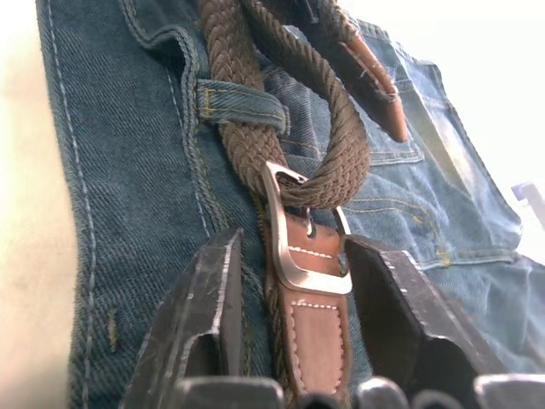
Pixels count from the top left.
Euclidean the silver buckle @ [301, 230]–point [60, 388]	7.1 centimetres
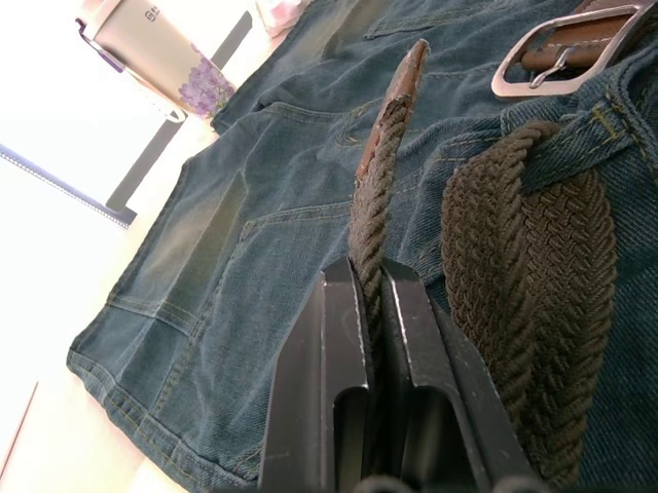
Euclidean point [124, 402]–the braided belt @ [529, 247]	27.2 centimetres
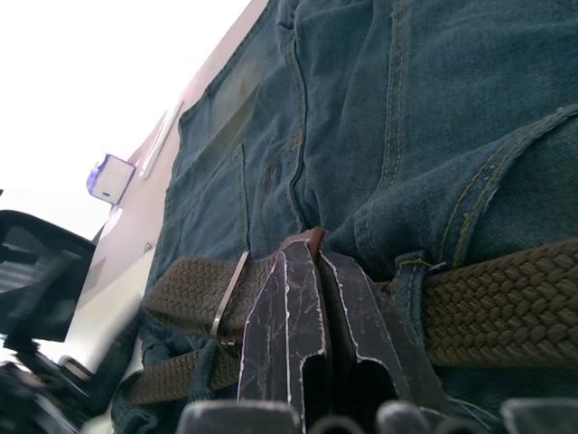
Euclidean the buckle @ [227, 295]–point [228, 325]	1.2 centimetres
